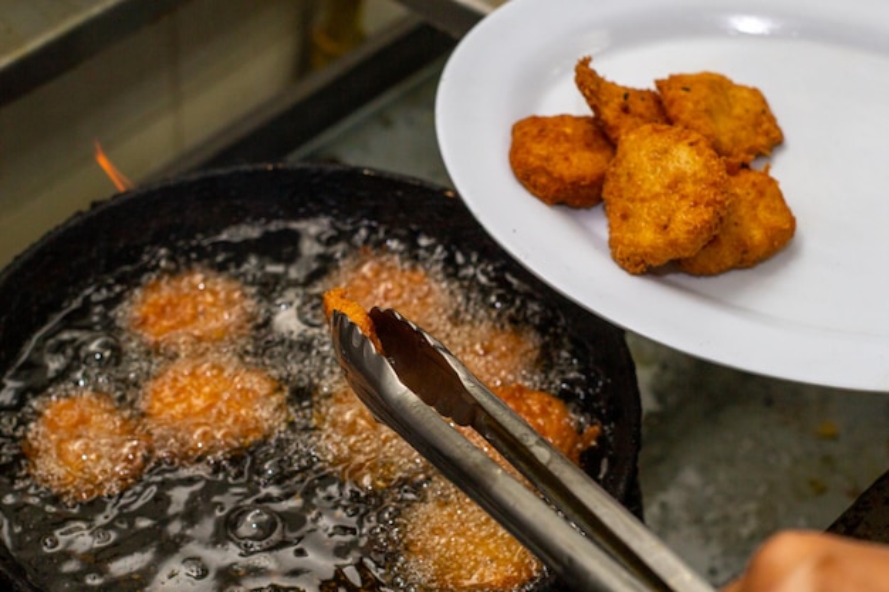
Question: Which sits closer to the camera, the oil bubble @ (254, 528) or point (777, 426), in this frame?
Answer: The oil bubble @ (254, 528)

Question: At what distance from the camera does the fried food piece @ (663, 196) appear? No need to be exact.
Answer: Roughly 23 in

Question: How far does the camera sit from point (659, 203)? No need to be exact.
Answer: Roughly 23 in

